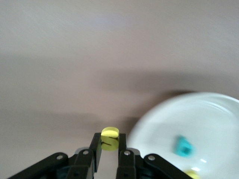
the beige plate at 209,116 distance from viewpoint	21.1cm
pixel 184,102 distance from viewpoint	19.8cm
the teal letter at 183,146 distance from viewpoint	21.8cm
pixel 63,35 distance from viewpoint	18.5cm
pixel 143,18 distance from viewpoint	18.1cm
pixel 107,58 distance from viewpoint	19.3cm
